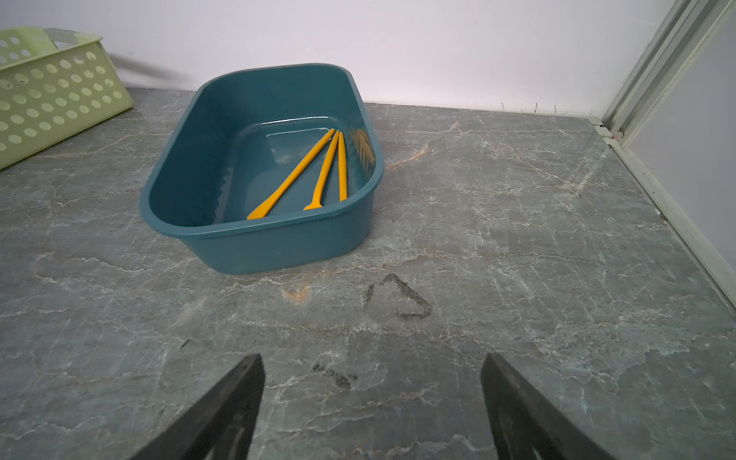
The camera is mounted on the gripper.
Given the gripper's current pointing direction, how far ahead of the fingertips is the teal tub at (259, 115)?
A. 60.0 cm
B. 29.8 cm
B. 29.8 cm
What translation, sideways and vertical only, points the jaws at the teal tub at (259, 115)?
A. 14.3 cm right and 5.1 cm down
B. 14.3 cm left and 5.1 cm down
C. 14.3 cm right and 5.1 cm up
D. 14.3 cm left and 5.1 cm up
D. 14.3 cm left and 5.1 cm up
